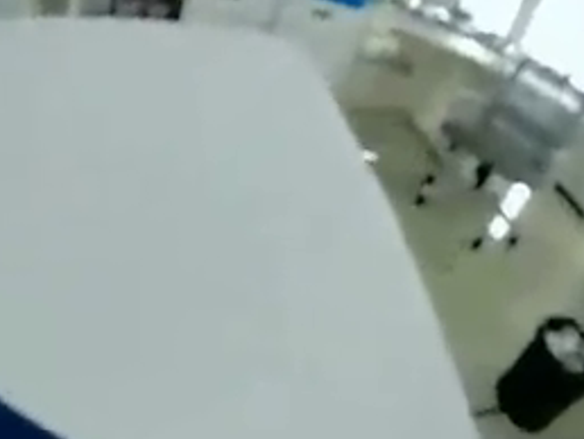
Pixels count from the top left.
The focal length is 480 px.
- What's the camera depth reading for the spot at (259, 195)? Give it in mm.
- approximately 344 millimetres
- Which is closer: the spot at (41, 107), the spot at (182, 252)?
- the spot at (182, 252)
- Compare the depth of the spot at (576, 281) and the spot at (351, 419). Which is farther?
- the spot at (576, 281)
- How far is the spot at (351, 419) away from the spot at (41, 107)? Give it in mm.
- approximately 398 millimetres
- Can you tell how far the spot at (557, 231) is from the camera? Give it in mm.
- approximately 2824 millimetres
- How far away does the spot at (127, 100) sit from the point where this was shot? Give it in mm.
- approximately 451 millimetres
